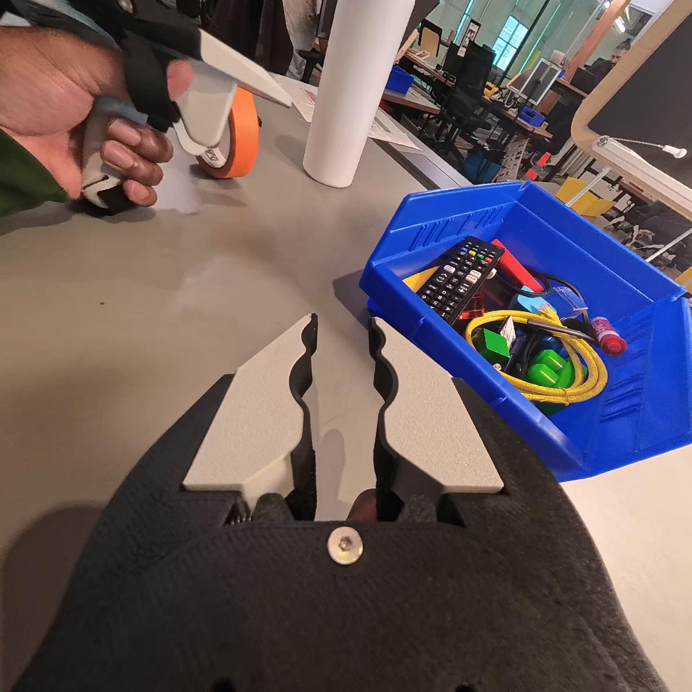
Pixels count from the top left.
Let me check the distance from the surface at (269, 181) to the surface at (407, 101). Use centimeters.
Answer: ~240.8 centimeters
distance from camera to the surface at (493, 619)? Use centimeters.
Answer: I'd estimate 4.3 centimeters.
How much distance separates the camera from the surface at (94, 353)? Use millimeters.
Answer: Looks like 169 millimeters.
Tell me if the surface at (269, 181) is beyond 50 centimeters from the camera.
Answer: No
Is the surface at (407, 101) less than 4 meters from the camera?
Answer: Yes
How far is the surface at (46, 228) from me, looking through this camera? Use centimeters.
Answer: Its depth is about 20.6 centimeters.
